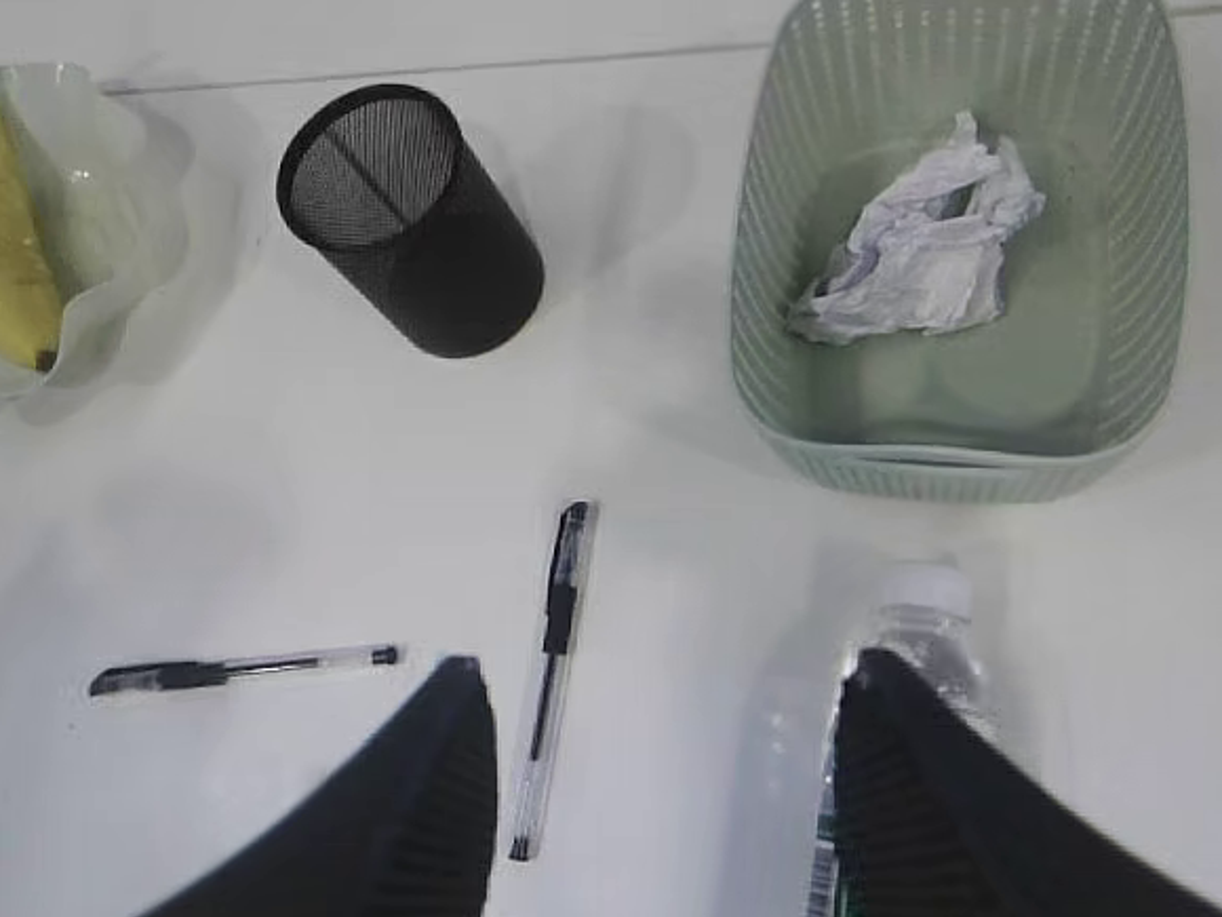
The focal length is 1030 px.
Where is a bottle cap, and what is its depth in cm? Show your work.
Location: (928, 584)
Edge pixels: (885, 580), (970, 594)
Size in pixels = √((970 − 885)² + (594 − 580)²) = 86 px
True size ≈ 3.1 cm
Depth = focal length × true size ÷ size in pixels = 1030 × 3.1 ÷ 86 = 37.1 cm
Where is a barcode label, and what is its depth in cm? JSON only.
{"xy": [820, 905], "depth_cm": 34.5}
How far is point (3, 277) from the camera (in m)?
0.543
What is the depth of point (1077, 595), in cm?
40.3
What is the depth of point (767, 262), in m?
0.433
